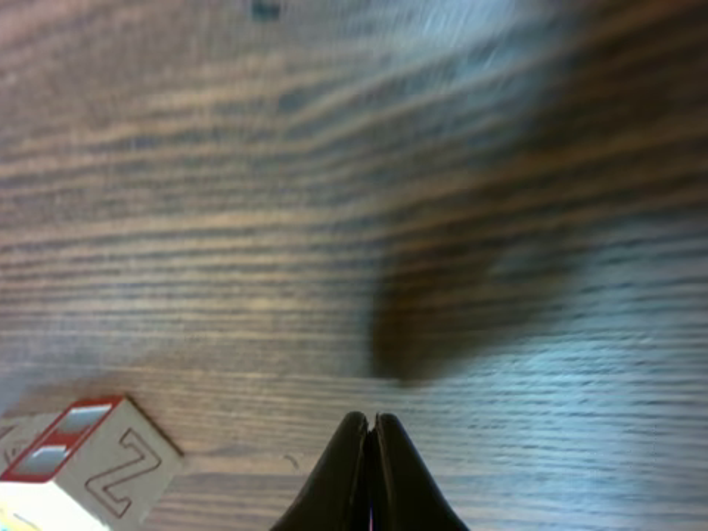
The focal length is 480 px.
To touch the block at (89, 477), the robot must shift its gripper 77 millimeters to the left, 37 millimeters down and 22 millimeters forward.
